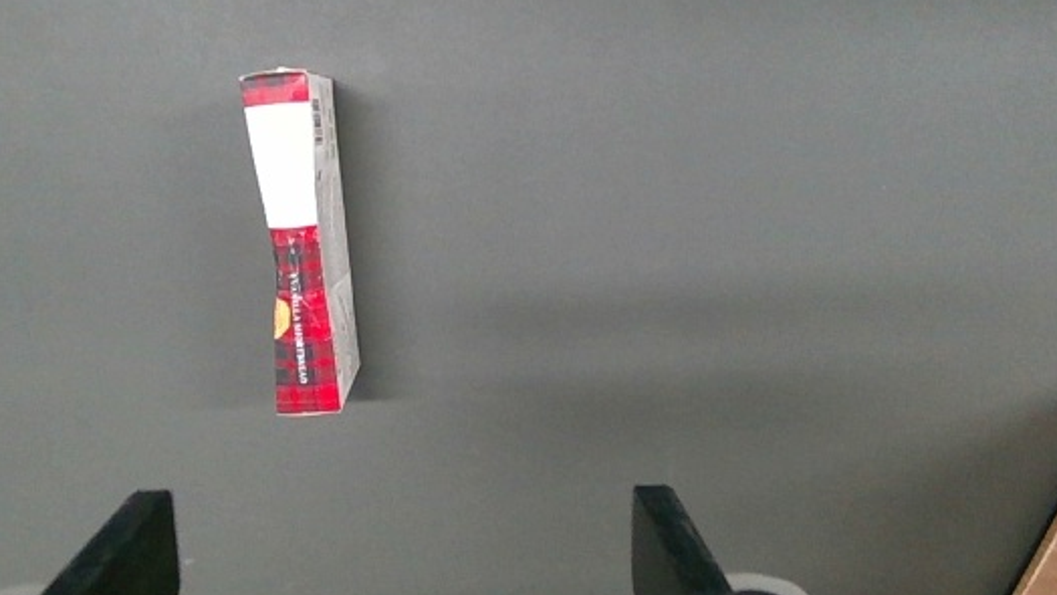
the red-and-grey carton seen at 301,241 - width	4.9 centimetres
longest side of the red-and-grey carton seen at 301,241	21.5 centimetres
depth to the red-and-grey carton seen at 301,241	47.4 centimetres
